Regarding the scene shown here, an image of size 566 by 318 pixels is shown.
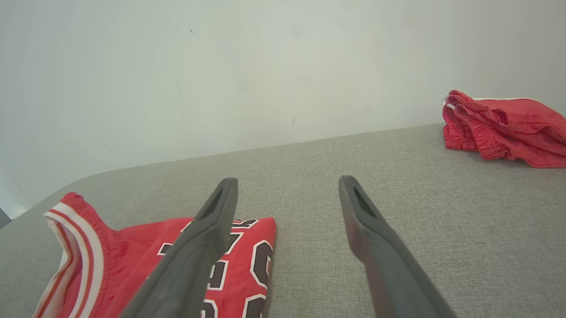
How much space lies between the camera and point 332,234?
0.24m

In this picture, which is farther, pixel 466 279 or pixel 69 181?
pixel 69 181

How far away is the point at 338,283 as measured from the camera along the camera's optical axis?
19.8cm

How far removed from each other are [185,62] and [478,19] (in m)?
0.64

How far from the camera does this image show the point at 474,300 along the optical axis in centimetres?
16.2

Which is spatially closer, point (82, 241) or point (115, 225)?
point (82, 241)

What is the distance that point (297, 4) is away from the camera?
0.54 metres

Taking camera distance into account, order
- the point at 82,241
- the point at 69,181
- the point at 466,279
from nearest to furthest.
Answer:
the point at 466,279 < the point at 82,241 < the point at 69,181

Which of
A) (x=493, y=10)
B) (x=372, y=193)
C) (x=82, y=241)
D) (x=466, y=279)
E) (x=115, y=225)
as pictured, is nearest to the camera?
(x=466, y=279)

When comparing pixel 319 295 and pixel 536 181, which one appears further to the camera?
pixel 536 181

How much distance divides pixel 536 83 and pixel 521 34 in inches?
4.38

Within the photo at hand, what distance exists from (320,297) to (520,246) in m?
0.17

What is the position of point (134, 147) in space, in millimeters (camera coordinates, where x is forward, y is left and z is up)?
(772, 435, 32)

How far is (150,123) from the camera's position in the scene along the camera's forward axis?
2.387ft

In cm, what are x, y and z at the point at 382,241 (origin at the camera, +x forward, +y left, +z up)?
(7.6, -3.1, -2.6)

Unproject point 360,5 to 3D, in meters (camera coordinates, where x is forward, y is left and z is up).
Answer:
(0.521, -0.156, 0.308)

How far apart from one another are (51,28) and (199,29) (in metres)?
0.41

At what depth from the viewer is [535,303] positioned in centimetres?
14.9

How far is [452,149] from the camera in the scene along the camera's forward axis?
0.33 m

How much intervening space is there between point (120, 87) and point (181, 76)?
0.18m

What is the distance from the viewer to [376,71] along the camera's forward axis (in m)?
0.56

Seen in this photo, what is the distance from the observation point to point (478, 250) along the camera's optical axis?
0.19 m

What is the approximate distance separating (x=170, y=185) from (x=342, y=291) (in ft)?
1.08
